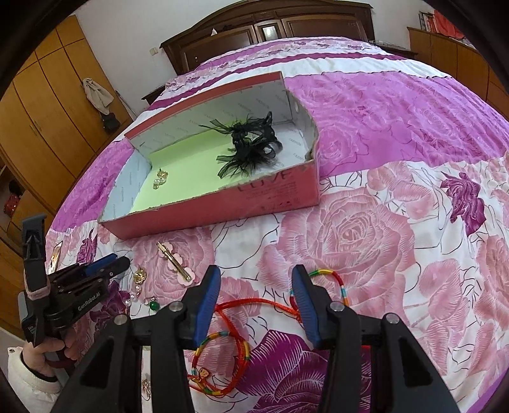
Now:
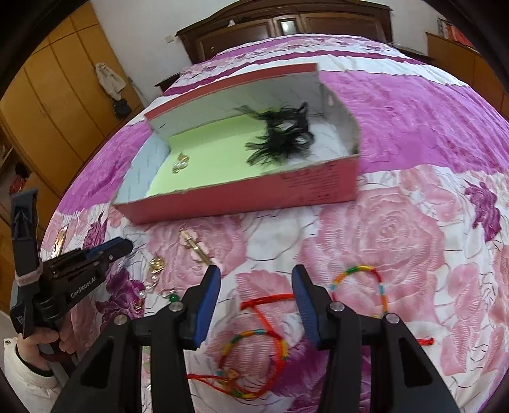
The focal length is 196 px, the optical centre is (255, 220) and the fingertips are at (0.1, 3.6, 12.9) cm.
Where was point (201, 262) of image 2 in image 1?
[176, 272]
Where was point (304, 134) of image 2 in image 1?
[272, 142]
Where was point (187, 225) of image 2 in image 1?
[164, 238]
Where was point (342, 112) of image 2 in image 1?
[306, 117]
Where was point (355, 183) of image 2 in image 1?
[317, 187]
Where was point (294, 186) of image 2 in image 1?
[253, 197]
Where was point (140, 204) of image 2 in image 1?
[124, 220]
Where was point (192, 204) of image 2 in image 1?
[170, 218]
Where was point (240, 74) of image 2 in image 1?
[218, 86]
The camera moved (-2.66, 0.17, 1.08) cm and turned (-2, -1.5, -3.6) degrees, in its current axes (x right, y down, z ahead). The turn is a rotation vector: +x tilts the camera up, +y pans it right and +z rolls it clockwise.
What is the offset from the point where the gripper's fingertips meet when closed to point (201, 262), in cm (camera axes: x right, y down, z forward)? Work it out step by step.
In image 1: (176, 272)
Lens distortion: too large to triangulate
Depth ≈ 16.8 cm
Right of the camera ≈ -4.8 cm
Down from the camera ≈ 3.8 cm
Offset = (right, down, depth) - fingertips = (-4.8, 3.8, 16.8) - (0.1, 3.6, 12.9) = (-4.9, 0.2, 3.9) cm
Between the fingers? no
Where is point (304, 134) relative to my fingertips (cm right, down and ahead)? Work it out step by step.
In image 1: (272, 142)
Lens distortion: too large to triangulate
Depth ≈ 20.0 cm
Right of the camera ≈ 5.6 cm
Down from the camera ≈ -9.8 cm
Offset = (right, down, depth) - fingertips = (5.6, -9.8, 20.0) - (0.1, 3.6, 12.9) = (5.5, -13.4, 7.1) cm
Between the fingers? no
